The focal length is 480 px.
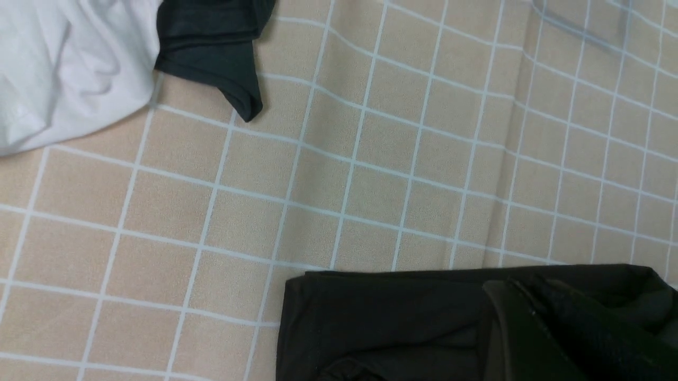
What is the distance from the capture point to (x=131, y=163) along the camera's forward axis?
29.0 cm

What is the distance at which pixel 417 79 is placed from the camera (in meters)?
0.362

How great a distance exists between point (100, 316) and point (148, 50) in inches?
6.28

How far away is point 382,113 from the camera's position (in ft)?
1.151

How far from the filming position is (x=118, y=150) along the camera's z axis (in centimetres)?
28.8

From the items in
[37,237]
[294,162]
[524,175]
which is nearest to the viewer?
[37,237]

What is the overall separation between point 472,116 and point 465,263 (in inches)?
4.58

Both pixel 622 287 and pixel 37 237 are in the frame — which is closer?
pixel 37 237

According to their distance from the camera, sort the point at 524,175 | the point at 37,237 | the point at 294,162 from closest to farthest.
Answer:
the point at 37,237 → the point at 294,162 → the point at 524,175

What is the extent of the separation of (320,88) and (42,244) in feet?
0.643

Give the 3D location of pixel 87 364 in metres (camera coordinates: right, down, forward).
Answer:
(-0.148, 0.099, 0.281)

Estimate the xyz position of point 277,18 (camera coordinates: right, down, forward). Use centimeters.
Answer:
(-4.2, -12.0, 32.2)

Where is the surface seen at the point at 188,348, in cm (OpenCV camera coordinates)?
(-9.5, 9.6, 30.1)

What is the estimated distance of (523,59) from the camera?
39.8 cm

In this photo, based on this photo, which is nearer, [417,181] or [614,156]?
[417,181]

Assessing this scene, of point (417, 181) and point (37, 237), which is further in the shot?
point (417, 181)

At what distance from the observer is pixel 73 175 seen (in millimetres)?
279

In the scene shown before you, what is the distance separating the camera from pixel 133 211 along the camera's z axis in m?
0.290

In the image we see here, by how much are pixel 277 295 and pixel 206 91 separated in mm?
141

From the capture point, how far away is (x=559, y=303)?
0.102m

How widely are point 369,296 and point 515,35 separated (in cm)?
24.5

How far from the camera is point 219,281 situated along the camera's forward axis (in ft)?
1.011

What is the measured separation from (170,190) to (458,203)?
0.696ft
